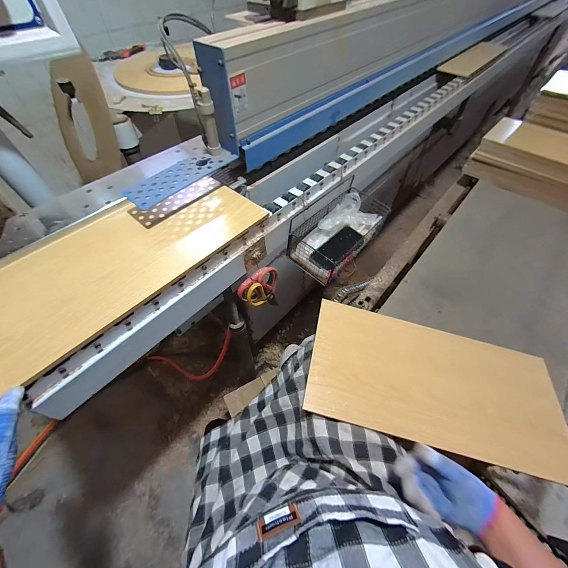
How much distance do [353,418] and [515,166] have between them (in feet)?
3.606

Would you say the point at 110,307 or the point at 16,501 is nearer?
the point at 110,307

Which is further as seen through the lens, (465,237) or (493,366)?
(465,237)

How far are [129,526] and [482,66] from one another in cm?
233.8

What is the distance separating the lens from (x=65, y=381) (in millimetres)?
386

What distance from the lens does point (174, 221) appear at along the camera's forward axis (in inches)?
21.00

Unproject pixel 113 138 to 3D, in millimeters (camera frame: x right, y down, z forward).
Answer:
(-556, -474, 870)

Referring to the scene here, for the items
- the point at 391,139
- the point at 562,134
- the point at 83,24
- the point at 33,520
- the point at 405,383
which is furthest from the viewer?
the point at 83,24

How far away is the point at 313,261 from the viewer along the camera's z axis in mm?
646

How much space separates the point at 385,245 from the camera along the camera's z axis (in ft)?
6.187

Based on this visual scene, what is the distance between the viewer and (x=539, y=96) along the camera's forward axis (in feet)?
3.270

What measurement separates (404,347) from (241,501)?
1.387 feet

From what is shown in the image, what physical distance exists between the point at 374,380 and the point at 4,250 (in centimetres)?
70.1

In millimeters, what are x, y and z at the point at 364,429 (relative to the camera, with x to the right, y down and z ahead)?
(139, 250, 458)

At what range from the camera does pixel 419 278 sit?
72.6 cm

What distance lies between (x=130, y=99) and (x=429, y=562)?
4.141 feet

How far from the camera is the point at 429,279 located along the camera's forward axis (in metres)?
0.717

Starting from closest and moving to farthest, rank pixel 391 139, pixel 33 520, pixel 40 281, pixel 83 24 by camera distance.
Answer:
1. pixel 40 281
2. pixel 391 139
3. pixel 33 520
4. pixel 83 24

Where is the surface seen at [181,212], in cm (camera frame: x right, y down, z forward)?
(-21.3, -14.7, 55.3)

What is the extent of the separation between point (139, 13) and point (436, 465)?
2.628m

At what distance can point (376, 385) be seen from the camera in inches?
19.81

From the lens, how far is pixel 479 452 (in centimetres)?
46.6

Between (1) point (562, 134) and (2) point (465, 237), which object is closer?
(2) point (465, 237)
